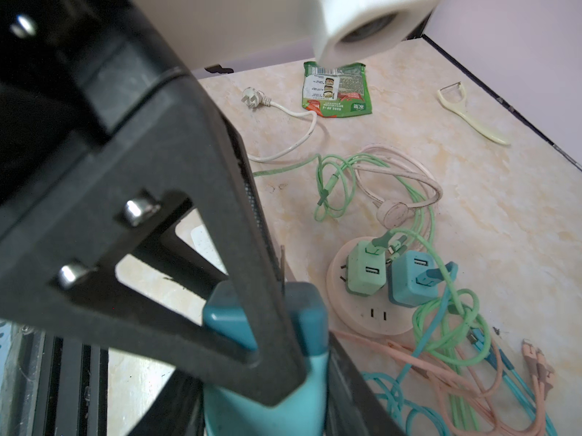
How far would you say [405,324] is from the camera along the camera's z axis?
0.267m

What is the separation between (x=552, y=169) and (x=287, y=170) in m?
0.416

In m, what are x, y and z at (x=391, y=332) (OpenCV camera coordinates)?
(0.098, 0.106, 0.262)

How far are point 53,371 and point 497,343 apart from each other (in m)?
0.467

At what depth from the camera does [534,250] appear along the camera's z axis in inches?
14.08

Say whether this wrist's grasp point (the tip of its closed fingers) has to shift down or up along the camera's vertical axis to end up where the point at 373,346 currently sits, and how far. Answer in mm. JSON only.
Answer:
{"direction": "down", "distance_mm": 74}

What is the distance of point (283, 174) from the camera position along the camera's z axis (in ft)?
1.237

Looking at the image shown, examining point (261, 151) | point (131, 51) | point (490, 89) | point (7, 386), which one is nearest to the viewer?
point (131, 51)

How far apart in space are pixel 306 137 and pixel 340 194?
0.306ft

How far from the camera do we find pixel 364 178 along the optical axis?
0.388 metres

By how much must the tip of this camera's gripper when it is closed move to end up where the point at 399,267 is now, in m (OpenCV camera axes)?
(0.119, -0.001, 0.165)

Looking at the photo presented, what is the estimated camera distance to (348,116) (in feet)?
1.464

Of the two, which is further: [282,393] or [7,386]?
[7,386]

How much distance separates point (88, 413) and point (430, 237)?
0.421 metres

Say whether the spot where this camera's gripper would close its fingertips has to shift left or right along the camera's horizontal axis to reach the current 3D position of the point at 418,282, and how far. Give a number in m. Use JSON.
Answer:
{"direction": "right", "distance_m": 0.125}

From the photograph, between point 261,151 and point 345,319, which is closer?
point 345,319

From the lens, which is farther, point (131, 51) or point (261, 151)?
point (261, 151)

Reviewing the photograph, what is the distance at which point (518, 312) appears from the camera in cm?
31.7

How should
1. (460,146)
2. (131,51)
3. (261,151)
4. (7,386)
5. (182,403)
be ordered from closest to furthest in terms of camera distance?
(131,51), (182,403), (7,386), (261,151), (460,146)

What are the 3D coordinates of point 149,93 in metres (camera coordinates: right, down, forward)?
(-0.027, -0.022, 0.043)

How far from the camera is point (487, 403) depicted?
25.5 cm

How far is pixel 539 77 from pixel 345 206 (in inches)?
17.48

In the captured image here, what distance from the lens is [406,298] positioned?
0.825 feet

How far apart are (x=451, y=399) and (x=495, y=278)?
0.151 metres

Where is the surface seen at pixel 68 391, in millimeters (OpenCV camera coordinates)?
(-220, 161, 225)

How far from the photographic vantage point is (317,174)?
0.345 m

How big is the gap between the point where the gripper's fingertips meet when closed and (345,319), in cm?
20.4
